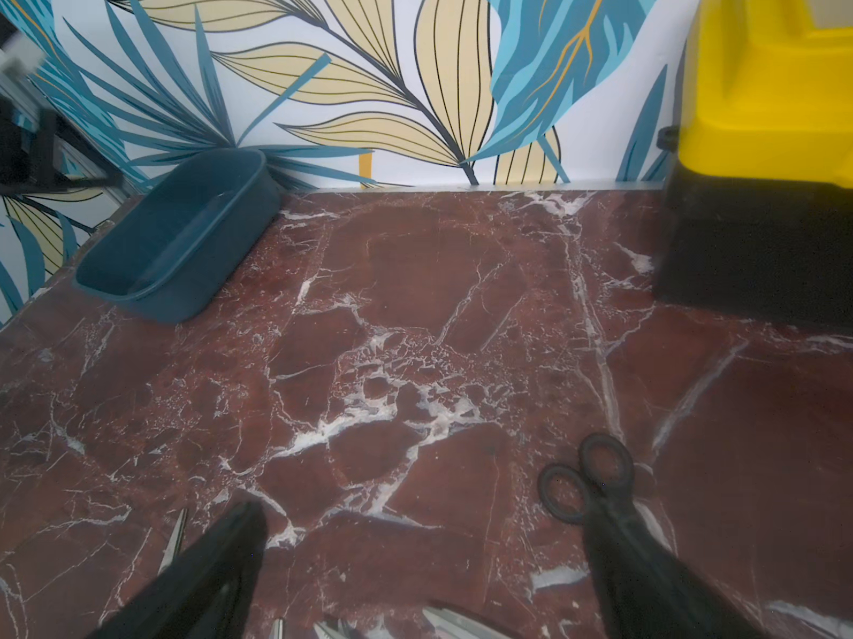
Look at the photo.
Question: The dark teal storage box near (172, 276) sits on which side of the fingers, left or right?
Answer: To center on the dark teal storage box near (172, 276), the arm must translate left.

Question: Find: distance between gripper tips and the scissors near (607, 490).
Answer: The gap between the jaw tips and the scissors near (607, 490) is about 18.9 centimetres.

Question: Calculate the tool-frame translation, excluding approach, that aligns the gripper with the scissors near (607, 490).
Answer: The sideways and vertical offset from the gripper's axis to the scissors near (607, 490) is 11.8 centimetres right and 11.1 centimetres down.

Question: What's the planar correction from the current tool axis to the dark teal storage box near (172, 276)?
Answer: To center the dark teal storage box near (172, 276) on the tool axis, the gripper moves 27.1 centimetres left and 5.3 centimetres down.

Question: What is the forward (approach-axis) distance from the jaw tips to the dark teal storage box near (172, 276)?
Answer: The gripper's remaining advance to be level with the dark teal storage box near (172, 276) is 29.8 centimetres.

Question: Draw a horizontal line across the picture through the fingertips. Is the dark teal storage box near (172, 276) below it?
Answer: No.

